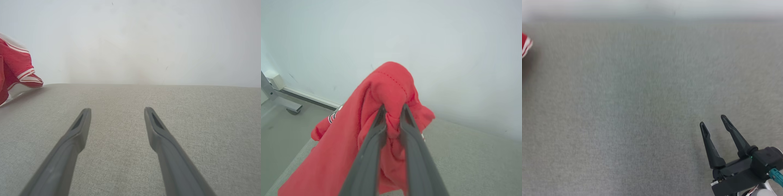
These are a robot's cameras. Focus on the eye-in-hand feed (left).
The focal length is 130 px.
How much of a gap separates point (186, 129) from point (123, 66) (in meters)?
0.443

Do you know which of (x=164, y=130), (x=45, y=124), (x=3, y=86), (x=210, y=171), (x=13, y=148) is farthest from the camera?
(x=3, y=86)

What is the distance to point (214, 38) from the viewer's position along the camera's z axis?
0.453 meters

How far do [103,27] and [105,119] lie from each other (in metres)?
0.435

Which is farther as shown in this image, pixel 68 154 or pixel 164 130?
pixel 164 130

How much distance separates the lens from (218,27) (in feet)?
1.432

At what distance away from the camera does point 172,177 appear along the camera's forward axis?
0.060 meters

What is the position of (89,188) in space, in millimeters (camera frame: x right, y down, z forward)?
(-54, 119, 164)

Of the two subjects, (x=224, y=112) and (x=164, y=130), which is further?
(x=224, y=112)

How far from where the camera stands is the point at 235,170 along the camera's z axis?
0.159 meters

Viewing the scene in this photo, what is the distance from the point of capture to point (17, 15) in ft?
2.163

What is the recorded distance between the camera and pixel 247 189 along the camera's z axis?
0.140m

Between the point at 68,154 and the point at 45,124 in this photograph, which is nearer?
the point at 68,154

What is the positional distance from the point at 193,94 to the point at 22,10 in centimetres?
86.5

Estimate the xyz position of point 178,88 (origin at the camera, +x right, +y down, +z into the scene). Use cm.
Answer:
(13.0, -2.5, 37.6)

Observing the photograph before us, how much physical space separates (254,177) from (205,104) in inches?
6.26

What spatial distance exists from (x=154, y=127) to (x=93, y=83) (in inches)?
25.84

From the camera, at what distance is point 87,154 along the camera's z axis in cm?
20.7

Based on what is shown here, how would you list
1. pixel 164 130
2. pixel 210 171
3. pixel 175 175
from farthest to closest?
pixel 210 171, pixel 164 130, pixel 175 175

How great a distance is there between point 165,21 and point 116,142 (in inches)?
17.54

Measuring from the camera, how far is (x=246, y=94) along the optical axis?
0.310 m

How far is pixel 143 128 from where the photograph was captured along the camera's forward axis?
0.786 ft

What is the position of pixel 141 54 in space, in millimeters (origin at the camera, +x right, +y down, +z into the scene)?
(44, -175, 555)
